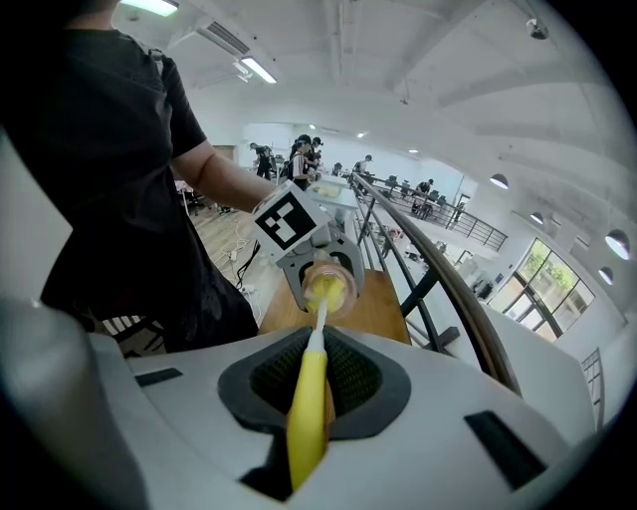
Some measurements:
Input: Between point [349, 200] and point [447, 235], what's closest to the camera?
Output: point [349, 200]
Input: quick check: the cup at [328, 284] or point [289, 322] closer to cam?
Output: the cup at [328, 284]
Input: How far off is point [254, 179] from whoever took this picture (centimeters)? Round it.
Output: 28 centimetres
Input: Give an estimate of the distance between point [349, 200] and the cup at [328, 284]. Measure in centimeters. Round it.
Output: 221 centimetres
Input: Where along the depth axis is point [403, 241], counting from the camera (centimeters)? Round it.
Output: 515 centimetres
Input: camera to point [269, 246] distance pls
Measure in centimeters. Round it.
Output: 18 centimetres
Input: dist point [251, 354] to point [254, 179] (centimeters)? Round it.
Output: 31 centimetres
